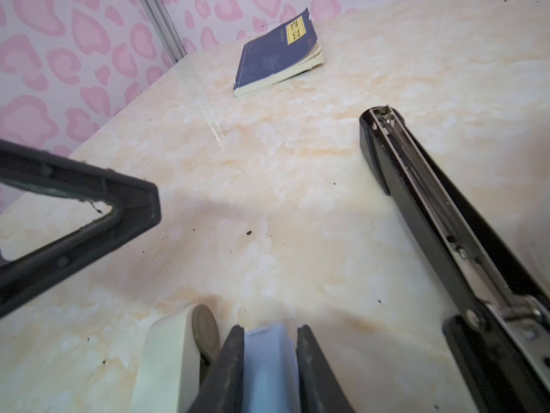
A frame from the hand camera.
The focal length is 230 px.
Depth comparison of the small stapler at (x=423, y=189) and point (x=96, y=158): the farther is point (x=96, y=158).
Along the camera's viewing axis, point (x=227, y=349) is 0.080 m out.
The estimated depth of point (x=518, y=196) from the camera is 0.133 m.
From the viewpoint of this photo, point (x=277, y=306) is 0.135 m away.
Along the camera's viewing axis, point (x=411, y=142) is 0.142 m out.
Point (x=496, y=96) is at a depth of 0.186 m.
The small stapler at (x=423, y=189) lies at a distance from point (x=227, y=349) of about 0.117 m.
